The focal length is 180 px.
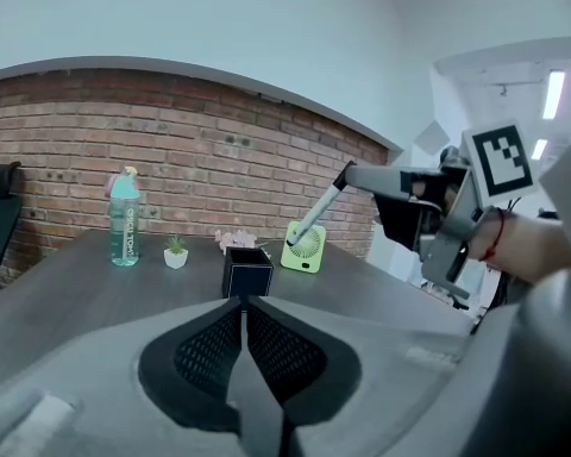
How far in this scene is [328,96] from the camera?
0.725 m

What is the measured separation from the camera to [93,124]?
0.387m

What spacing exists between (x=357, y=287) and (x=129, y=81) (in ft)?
3.861

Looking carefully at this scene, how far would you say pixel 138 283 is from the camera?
34.2cm

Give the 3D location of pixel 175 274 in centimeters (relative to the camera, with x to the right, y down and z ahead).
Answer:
(-29.6, 13.4, 43.2)

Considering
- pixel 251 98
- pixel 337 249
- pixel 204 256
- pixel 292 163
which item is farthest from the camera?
pixel 337 249

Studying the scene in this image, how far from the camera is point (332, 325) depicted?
0.273 feet

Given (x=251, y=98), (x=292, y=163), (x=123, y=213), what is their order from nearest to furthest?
(x=123, y=213)
(x=251, y=98)
(x=292, y=163)

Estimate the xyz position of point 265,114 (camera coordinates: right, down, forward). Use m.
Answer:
(-0.076, -0.531, 0.741)

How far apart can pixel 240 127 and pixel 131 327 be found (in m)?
0.822

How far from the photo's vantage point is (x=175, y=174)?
2.046 feet

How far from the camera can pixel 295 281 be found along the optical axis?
22.17 inches

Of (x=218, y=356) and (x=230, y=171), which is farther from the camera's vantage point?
(x=230, y=171)

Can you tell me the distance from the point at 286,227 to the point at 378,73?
1.125m

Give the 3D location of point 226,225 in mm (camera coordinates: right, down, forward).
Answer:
(-269, -11, 795)

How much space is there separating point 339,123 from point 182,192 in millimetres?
941

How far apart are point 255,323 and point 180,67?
2.637ft

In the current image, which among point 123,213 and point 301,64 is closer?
point 123,213

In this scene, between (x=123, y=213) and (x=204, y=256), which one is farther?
(x=204, y=256)

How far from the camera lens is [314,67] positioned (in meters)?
0.649

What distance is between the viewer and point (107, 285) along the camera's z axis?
11.45 inches

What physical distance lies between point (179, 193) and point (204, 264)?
1.138 ft

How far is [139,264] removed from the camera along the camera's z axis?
0.412 meters
